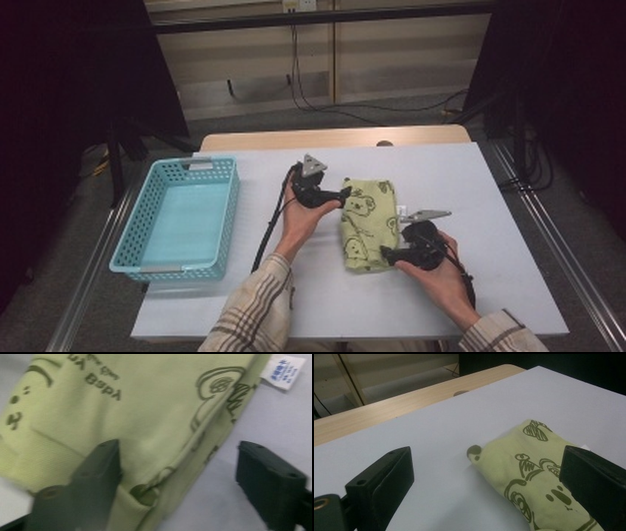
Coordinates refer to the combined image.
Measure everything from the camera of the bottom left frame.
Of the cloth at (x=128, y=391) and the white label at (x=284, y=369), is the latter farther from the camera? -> yep
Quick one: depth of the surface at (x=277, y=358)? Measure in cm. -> approximately 13.5 cm
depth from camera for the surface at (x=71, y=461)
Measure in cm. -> approximately 8.3 cm
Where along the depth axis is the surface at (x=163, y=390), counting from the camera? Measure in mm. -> approximately 113 mm
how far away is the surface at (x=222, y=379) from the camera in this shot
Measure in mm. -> approximately 114 mm
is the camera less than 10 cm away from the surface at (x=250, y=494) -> yep
